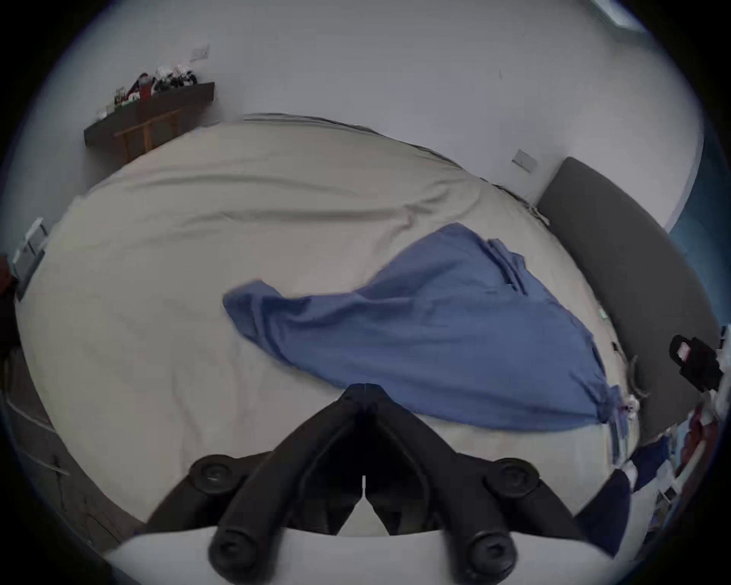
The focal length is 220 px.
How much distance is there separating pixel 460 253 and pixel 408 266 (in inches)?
5.43

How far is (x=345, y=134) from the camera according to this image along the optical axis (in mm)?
788

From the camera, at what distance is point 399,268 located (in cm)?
29.0

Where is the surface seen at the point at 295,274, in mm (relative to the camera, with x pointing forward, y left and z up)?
(238, 80, 21)

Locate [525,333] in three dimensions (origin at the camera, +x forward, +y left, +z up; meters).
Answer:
(0.285, -0.258, -0.065)

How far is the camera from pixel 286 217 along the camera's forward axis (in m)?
0.299

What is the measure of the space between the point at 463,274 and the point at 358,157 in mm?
493

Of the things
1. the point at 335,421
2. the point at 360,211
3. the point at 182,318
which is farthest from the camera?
the point at 360,211

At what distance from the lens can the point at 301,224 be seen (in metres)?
0.297

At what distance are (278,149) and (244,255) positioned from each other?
0.457m

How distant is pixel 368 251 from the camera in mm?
299

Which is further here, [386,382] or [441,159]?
[441,159]

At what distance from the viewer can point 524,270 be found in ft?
1.350

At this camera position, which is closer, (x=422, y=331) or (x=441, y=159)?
(x=422, y=331)

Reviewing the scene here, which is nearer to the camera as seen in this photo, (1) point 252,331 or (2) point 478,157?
(1) point 252,331

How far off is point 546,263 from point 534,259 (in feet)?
0.304

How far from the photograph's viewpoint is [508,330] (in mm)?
278

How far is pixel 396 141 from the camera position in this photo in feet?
3.158

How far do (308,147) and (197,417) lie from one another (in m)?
0.688

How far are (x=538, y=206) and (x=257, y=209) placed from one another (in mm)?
1602

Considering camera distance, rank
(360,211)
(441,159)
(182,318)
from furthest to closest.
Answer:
(441,159)
(360,211)
(182,318)

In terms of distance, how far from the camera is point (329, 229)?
30.8cm

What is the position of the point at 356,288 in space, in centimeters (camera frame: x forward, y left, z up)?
(25.1, 1.1, 0.6)
